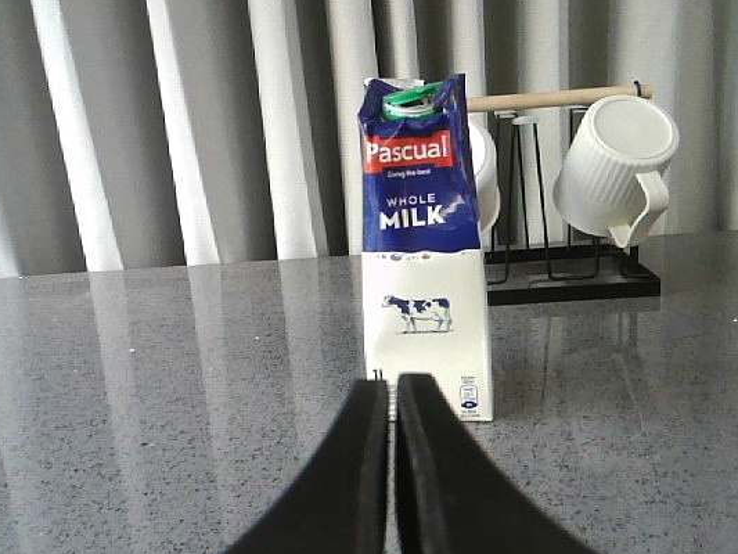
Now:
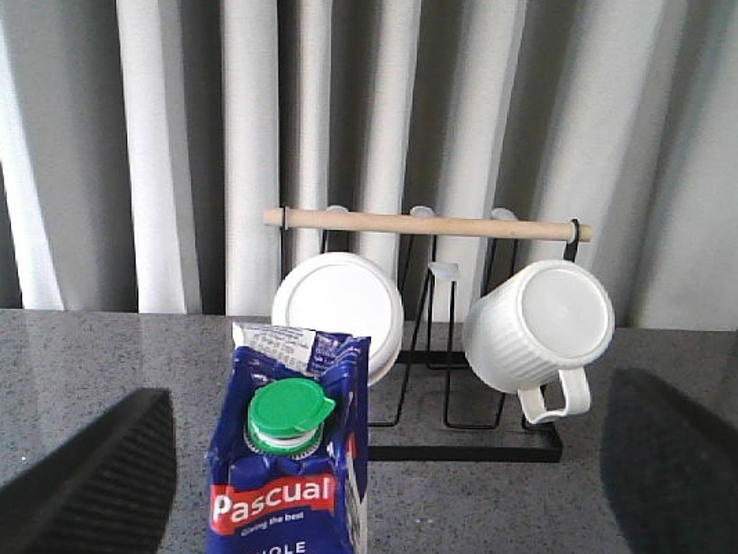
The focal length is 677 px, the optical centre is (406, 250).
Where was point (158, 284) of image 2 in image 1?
[292, 232]
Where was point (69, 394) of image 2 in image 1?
[233, 297]
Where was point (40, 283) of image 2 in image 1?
[201, 241]
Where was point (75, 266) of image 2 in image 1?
[227, 222]
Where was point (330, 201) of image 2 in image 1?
hidden
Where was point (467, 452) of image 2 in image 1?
[572, 291]
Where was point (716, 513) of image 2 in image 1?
on the gripper
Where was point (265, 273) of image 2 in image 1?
hidden
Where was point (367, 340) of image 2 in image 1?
[463, 78]
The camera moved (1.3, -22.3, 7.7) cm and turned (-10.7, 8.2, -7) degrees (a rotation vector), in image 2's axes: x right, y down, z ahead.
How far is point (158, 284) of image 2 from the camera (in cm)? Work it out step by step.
Same point in image 1: (292, 232)
Lens distortion: small
With the camera's turn undone = (292, 232) rotated by (10.7, -8.2, 7) degrees = (196, 79)
Shift in y = 79 - 284 = -205 px
Pixels from centre = 79 - 250 = -171 px
Depth = (focal length · move down - pixels from centre · move ahead) / shift = (677 · (-22.3) - (-171) · 7.7) / (-205) = (-15097.1 - (-1316.7)) / (-205) = -13780.4 / (-205) = 67.2 cm
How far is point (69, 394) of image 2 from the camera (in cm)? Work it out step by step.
Same point in image 1: (233, 297)
Lens distortion: small
With the camera's turn undone = (233, 297) rotated by (10.7, -8.2, 7) degrees = (126, 140)
Shift in y = 140 - 394 = -254 px
Pixels from centre = 140 - 250 = -110 px
Depth = (focal length · move down - pixels from centre · move ahead) / shift = (677 · (-22.3) - (-110) · 7.7) / (-254) = (-15097.1 - (-847)) / (-254) = -14250.1 / (-254) = 56.1 cm
